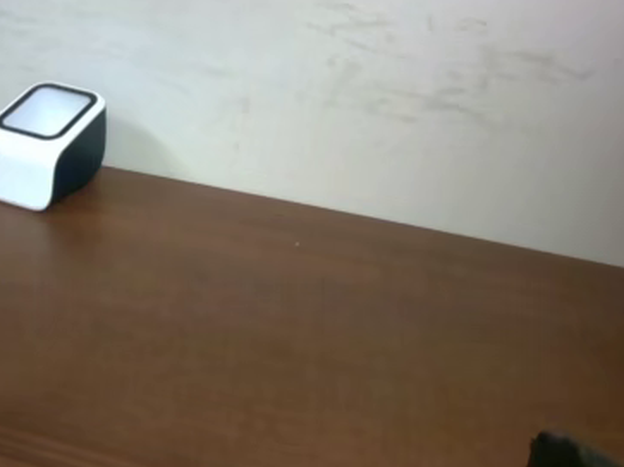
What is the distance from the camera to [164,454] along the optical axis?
292mm

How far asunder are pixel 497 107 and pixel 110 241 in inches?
15.80

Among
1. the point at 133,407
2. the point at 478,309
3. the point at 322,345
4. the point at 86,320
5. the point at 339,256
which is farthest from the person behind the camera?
the point at 339,256

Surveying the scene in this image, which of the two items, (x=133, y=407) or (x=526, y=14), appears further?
(x=526, y=14)

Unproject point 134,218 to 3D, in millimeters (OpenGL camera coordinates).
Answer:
(-172, 14, -526)

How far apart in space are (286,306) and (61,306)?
17.3 centimetres

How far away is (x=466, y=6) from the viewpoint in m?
0.551

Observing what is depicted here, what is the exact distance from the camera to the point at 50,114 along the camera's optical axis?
51.8 cm

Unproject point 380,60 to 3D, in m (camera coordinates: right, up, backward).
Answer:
(0.066, 0.171, -0.574)

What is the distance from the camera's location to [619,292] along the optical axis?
0.605 meters

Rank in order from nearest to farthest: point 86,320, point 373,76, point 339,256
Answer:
point 86,320
point 339,256
point 373,76

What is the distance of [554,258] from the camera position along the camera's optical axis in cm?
64.6

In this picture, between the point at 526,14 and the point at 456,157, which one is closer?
the point at 526,14

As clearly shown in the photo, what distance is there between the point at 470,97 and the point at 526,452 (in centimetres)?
35.4

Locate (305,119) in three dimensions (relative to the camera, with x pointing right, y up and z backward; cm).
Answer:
(-0.9, 12.0, -60.0)

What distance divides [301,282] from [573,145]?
0.324 meters

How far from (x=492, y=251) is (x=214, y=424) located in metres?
0.405

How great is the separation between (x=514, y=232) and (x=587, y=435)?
0.967ft

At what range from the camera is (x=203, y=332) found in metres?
0.394

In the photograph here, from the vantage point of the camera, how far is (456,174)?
0.623m

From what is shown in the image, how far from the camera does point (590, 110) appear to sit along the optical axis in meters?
0.591

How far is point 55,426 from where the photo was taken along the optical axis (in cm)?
28.9
